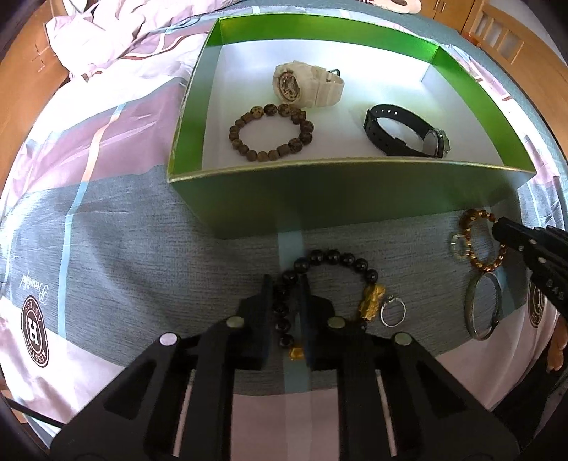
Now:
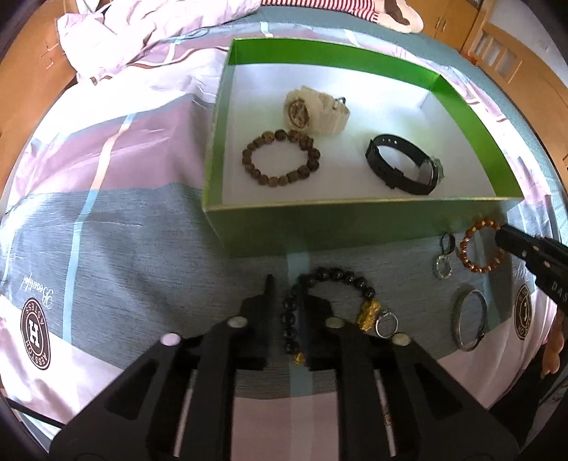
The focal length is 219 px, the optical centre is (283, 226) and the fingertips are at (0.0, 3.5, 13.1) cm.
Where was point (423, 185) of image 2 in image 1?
[428, 157]
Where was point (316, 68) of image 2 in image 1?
[308, 43]
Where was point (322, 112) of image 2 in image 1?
[313, 82]
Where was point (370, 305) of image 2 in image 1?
[373, 290]
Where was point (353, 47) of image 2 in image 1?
[346, 20]
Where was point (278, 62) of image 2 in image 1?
[267, 38]
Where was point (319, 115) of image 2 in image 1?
[310, 85]
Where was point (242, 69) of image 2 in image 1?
[229, 48]
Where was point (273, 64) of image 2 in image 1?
[262, 41]
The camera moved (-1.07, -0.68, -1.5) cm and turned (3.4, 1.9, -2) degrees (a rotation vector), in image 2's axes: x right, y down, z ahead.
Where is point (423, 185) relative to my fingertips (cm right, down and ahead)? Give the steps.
Same point in image 1: (428, 157)
Lens distortion: too large to triangulate
Depth by eye ≈ 16.4 cm
Right of the camera ≈ 12.5 cm
Down from the camera ≈ -3.6 cm
Offset = (right, down, depth) - fingertips = (12.5, -3.6, 16.4) - (0.0, 3.5, 13.1) = (12.5, -7.1, 3.3) cm
Would closing now pinch that exact spot? no
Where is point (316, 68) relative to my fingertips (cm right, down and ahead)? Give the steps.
Same point in image 1: (308, 43)
Lens distortion: too large to triangulate
Depth by eye ≈ 20.1 cm
Right of the camera ≈ 3.8 cm
Down from the camera ≈ -18.0 cm
Offset = (right, down, depth) - fingertips = (3.8, -18.0, 20.1) - (0.0, 3.5, 13.1) = (3.8, -21.5, 7.0) cm
Would closing now pinch that exact spot? no
